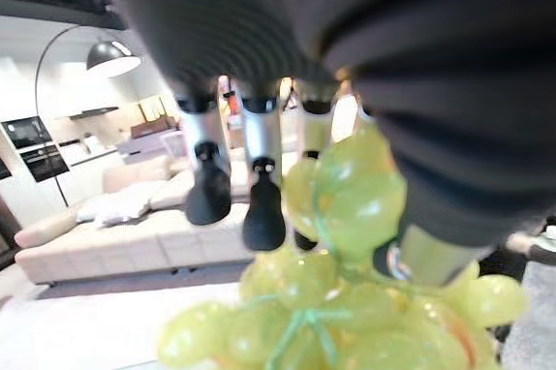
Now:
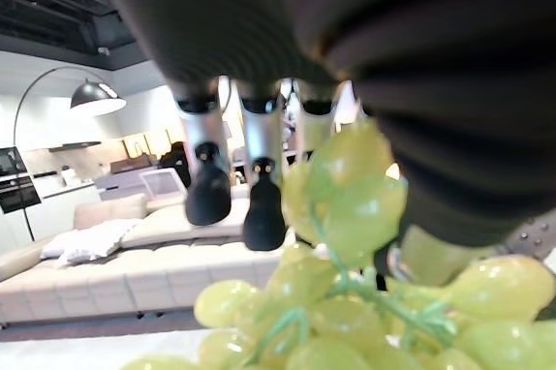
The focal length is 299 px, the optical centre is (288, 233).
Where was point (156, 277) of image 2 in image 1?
[186, 235]
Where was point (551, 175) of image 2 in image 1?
on the gripper
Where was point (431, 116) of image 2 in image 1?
on the gripper
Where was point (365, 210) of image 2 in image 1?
moved
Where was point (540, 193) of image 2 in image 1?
on the gripper
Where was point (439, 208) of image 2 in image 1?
on the gripper
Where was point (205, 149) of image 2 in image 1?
on the gripper
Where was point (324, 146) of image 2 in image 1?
moved
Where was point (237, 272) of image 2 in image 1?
hidden
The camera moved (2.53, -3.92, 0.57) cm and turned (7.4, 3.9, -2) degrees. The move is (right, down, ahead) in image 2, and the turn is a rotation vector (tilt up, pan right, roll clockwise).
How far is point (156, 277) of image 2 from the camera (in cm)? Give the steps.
Match in image 1: (186, 235)
Lens distortion: small
Without the rotation = (186, 235) rotated by (-7.4, -3.9, 2) degrees = (161, 270)
Parallax in y = 270 − 277 = -7 px, too small to triangulate
Depth ≈ 181.7 cm
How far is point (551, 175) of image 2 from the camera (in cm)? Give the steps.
Match in image 1: it moves with the camera, so can't triangulate
Depth ≈ 4.8 cm
